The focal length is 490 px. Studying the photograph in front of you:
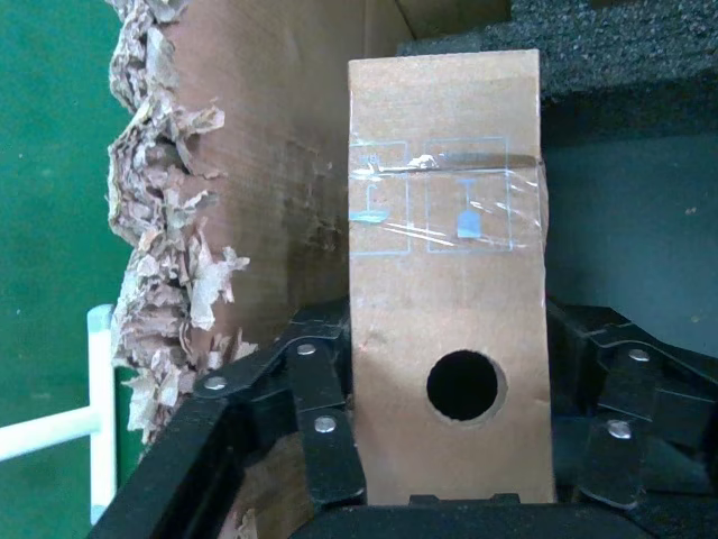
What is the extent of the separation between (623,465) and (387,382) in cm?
6.6

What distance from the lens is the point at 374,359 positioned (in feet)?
0.440

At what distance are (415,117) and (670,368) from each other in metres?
0.092

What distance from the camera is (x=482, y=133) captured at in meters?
0.133

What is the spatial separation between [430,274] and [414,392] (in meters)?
0.032

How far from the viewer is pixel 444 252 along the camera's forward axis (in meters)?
0.133

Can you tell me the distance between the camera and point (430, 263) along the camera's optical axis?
13.4cm

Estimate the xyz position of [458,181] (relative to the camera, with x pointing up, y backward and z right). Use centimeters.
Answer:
(2.4, -13.4, 2.8)

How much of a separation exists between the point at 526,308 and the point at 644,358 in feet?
0.103

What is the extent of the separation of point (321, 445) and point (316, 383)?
0.067 ft

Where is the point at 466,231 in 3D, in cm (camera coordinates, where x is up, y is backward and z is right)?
(1.0, -13.2, 3.0)

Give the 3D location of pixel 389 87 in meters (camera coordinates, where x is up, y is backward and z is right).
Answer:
(0.052, -0.139, 0.009)

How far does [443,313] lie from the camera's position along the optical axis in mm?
132

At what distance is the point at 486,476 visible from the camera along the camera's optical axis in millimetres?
126

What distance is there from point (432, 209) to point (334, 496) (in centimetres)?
8.1

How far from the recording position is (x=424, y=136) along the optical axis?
13.6 centimetres

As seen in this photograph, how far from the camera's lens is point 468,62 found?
135 millimetres

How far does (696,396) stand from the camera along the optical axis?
0.100 m
